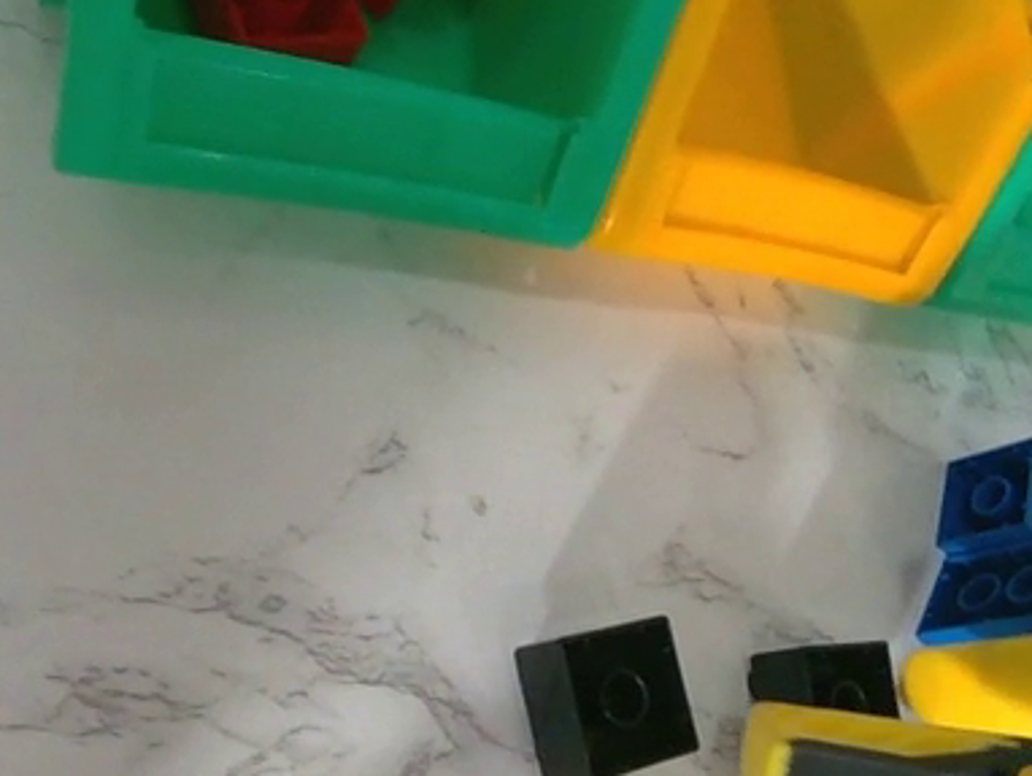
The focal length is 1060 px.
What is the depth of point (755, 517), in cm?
29.7
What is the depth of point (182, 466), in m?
0.223
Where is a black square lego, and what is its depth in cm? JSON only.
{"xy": [606, 693], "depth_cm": 23.3}
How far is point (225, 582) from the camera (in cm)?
22.1
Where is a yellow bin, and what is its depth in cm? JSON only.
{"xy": [846, 104], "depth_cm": 32.9}
